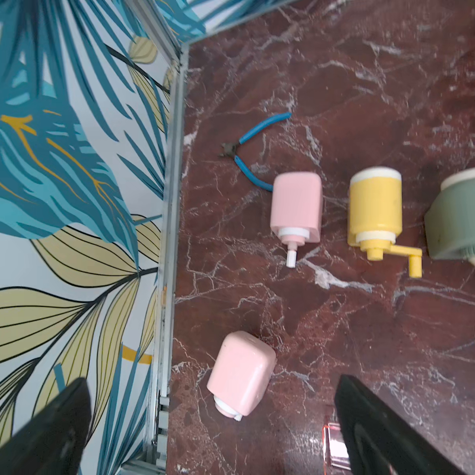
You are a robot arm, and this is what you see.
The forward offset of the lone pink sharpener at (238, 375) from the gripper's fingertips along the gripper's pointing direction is 5.0 inches.
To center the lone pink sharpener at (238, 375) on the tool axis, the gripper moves 1.1 inches right and 6.5 inches down.
